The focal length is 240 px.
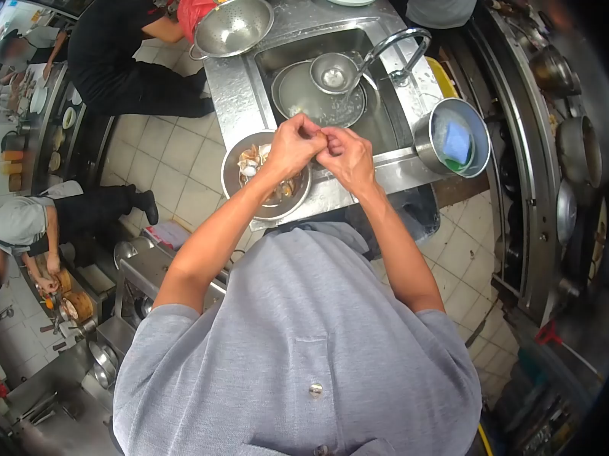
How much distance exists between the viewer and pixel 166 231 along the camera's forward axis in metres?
1.349

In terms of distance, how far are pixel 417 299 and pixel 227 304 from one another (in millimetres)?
310

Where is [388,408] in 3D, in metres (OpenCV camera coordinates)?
(0.080, 0.159, 0.153)

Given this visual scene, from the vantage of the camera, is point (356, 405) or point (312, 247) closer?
point (356, 405)

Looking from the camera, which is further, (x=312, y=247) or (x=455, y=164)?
(x=455, y=164)

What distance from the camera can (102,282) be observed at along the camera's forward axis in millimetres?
1086

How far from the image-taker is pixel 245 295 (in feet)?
1.035

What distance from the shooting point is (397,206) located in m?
1.036

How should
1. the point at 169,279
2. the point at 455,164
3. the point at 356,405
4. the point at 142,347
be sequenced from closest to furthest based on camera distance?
1. the point at 356,405
2. the point at 142,347
3. the point at 169,279
4. the point at 455,164

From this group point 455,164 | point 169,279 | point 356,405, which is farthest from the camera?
point 455,164

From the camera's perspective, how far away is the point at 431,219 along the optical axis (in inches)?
37.80

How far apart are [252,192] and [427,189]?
2.718 ft

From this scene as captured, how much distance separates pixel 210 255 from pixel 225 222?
5.8cm

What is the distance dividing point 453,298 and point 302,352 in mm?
1785

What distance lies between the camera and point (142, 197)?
1499mm

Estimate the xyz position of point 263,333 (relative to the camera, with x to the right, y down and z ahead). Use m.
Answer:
(-0.042, 0.113, 0.230)

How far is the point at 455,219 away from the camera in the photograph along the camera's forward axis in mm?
1379

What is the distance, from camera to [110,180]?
1.606 m

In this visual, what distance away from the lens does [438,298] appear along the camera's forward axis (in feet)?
1.182

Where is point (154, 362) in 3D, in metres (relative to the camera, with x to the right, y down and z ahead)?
(-0.154, 0.145, 0.179)

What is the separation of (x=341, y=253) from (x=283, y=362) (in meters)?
0.236

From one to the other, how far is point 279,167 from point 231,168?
8.74 inches
